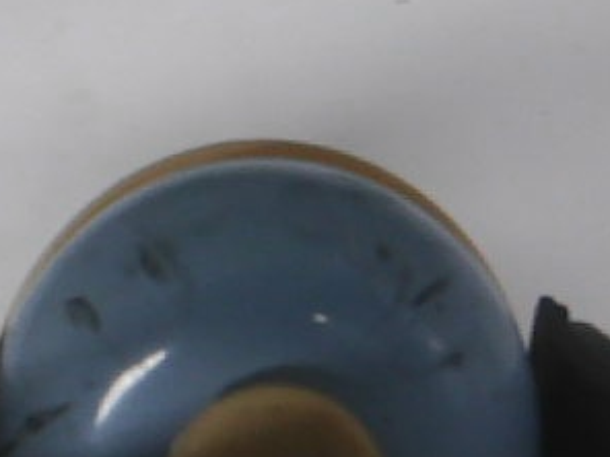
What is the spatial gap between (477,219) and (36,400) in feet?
0.562

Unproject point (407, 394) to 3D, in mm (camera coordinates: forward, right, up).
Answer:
(93, 9, -15)

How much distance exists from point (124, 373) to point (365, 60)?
0.558 ft

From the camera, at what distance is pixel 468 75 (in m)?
0.250

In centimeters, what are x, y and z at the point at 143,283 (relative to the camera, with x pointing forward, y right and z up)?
(9.2, -1.5, -0.5)

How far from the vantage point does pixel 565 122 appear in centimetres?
25.2

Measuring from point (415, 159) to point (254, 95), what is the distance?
0.139 ft

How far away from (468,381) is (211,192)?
30mm

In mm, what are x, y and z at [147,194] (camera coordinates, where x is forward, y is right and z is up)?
(98, -15, 3)

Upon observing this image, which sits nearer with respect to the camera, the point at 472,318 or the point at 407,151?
the point at 472,318

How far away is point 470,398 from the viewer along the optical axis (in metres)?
0.096

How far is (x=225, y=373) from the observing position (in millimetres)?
89

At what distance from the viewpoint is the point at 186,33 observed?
0.244m

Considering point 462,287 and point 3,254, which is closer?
point 462,287

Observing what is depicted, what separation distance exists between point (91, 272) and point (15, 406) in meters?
0.015

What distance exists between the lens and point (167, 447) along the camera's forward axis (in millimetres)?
89

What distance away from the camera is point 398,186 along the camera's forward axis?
109mm

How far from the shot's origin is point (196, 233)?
3.66 inches

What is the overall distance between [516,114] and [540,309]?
0.141m

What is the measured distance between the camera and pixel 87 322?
9.2 centimetres
